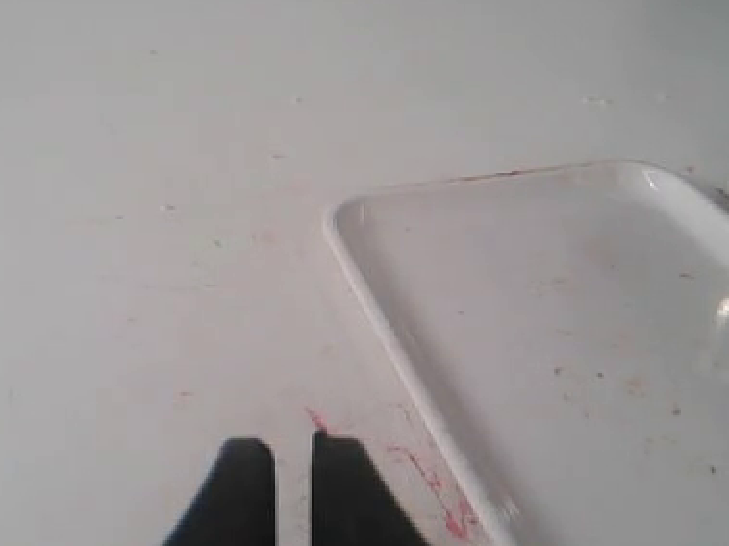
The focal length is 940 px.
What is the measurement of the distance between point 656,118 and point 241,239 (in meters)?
0.301

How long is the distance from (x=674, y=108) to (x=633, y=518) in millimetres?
346

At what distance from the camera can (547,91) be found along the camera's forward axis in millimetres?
645

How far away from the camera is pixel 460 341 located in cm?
43.8

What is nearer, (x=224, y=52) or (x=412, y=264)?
(x=412, y=264)

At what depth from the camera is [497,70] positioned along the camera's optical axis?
0.662 m

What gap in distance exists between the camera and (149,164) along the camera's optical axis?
0.524 m

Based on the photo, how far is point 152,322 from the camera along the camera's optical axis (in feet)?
1.384

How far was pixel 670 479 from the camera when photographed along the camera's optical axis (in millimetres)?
390

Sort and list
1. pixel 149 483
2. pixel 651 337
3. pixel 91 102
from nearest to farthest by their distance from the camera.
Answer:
pixel 149 483
pixel 651 337
pixel 91 102

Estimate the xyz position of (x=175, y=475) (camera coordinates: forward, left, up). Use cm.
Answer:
(35.5, 7.1, -7.7)

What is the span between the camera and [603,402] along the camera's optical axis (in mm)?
418

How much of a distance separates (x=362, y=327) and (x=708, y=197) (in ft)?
0.765

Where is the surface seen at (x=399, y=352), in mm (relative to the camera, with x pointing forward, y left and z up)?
(415, -15, -35)

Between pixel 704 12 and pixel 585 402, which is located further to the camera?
pixel 704 12

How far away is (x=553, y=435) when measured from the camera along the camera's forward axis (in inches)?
15.74

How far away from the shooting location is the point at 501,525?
353 mm

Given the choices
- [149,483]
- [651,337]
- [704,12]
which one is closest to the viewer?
[149,483]

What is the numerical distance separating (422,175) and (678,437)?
0.679ft

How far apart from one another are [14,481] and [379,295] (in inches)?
7.37

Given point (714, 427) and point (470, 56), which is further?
point (470, 56)

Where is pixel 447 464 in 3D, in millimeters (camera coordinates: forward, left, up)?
(376, -32, -75)

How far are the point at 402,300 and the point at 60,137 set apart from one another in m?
0.232
